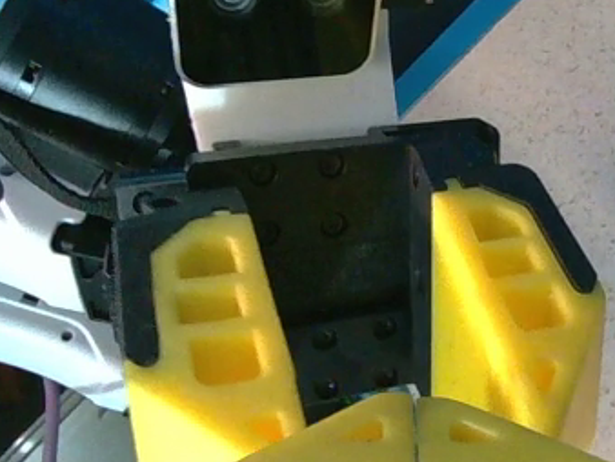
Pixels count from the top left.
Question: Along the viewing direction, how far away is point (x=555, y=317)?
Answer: around 0.130m

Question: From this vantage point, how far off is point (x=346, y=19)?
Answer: around 0.153m

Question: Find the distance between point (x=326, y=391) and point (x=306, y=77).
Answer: around 0.078m

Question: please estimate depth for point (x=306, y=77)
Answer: around 0.164m

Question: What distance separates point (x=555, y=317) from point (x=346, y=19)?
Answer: around 0.076m

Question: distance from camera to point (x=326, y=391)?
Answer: around 0.184m

